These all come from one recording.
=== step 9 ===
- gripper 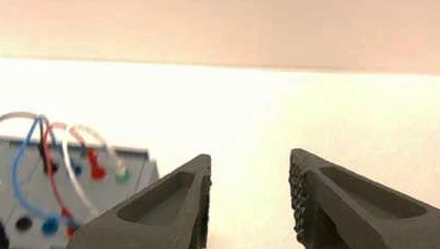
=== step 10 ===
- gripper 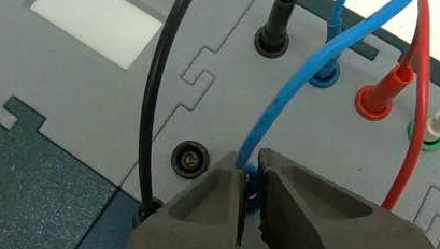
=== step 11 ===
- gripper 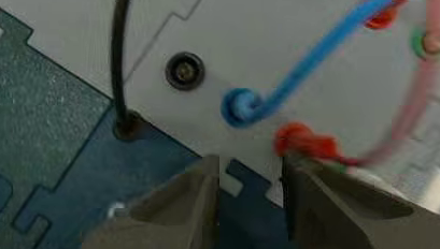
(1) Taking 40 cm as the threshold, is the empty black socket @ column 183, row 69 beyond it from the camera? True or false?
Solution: False
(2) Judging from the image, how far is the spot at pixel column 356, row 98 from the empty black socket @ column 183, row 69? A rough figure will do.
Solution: Roughly 6 cm
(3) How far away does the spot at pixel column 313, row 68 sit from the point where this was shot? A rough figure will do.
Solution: Roughly 16 cm
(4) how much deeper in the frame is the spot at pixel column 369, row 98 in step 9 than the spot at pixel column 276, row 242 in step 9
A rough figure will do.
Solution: Roughly 12 cm
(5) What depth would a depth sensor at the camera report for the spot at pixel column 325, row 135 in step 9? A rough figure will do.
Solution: Roughly 54 cm
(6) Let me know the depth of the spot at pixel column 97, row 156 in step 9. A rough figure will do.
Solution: Roughly 43 cm
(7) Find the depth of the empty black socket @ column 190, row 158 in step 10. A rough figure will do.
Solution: Roughly 17 cm
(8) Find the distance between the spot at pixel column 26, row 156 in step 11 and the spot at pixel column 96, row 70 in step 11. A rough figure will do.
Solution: Roughly 4 cm
